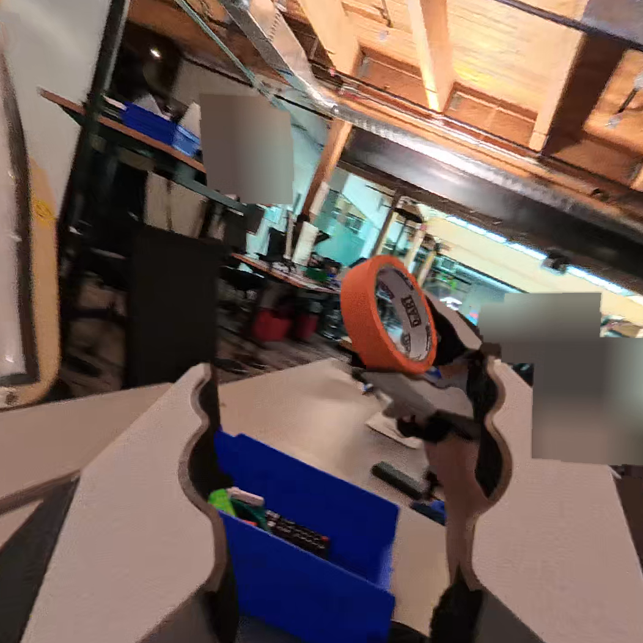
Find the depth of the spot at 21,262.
0.493 m
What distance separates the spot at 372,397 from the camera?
1.792 m
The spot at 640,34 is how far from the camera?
2.500 m
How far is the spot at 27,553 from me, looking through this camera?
0.074 m
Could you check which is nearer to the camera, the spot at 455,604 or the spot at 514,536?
the spot at 514,536
